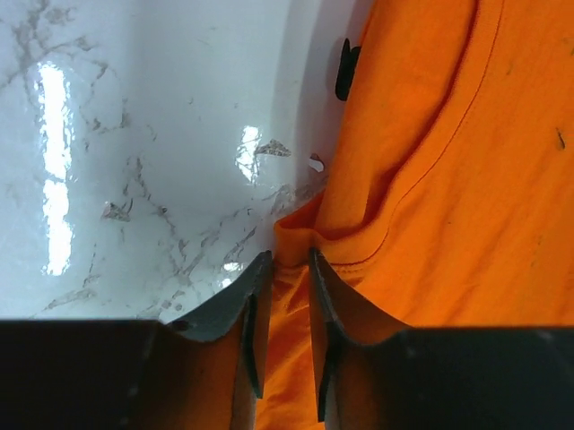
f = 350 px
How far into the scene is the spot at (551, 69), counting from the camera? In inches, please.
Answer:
The camera is 6.9 in from the spot at (551, 69).
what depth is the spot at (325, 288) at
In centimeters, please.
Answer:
About 10.3 cm from the camera.
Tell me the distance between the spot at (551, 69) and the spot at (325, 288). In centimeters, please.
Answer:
Close to 17.0 cm.
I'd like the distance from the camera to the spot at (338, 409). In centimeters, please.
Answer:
Approximately 7.8 cm.
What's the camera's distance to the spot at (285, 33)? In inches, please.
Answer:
Depth: 4.8 in.
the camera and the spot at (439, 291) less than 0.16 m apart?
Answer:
No
